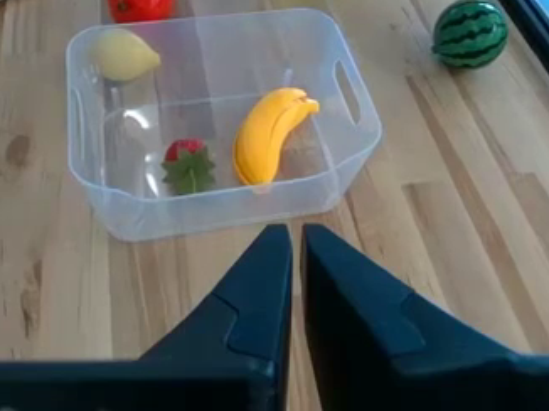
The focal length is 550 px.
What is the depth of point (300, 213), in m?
0.406
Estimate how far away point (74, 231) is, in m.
0.386
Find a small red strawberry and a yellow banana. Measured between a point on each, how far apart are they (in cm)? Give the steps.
Small red strawberry: at (189, 164), depth ≈ 41.4 cm
Yellow banana: at (273, 130), depth ≈ 41.0 cm
Difference in the image plane ≈ 6.8 cm
Depth difference = 41.4 − 41.0 = 0.4 cm
Straight-line distance = √(difference in the image plane² + depth difference²) = √(6.8² + 0.4²) = 6.8 cm
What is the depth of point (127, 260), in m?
0.376
